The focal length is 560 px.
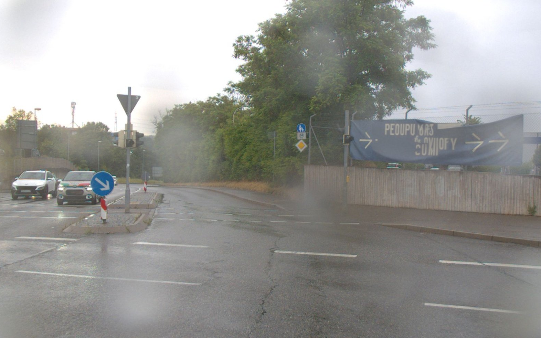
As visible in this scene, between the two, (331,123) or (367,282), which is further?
(331,123)

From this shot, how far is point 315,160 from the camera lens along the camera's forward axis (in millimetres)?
25891

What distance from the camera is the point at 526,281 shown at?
26.0 feet

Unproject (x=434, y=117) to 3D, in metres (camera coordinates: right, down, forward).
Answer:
(5.72, -1.71, 19.54)

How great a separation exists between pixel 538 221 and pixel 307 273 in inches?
375

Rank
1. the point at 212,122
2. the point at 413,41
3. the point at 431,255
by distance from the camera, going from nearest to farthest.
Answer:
the point at 431,255, the point at 413,41, the point at 212,122

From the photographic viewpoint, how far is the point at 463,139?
719 inches

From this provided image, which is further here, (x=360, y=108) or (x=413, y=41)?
(x=413, y=41)

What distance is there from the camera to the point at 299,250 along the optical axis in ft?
34.4

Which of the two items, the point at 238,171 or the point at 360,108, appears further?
the point at 238,171

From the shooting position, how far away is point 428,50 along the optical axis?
27135 mm

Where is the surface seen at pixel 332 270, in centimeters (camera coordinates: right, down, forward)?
(95, 148, 855)

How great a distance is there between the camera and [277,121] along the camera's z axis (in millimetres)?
36317

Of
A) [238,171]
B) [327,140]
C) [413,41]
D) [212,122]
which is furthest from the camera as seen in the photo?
[212,122]

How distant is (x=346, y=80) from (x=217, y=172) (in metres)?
35.8

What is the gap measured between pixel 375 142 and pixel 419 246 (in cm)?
1047

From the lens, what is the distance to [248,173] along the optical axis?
4623 centimetres

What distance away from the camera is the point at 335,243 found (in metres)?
11.5

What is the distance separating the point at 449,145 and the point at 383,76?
8.34 m

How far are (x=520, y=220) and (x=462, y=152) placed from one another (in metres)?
3.92

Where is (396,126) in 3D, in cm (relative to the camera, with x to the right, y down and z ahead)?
(468, -150, 2070)

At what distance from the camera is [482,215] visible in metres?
16.8

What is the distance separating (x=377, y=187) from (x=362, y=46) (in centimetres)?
690
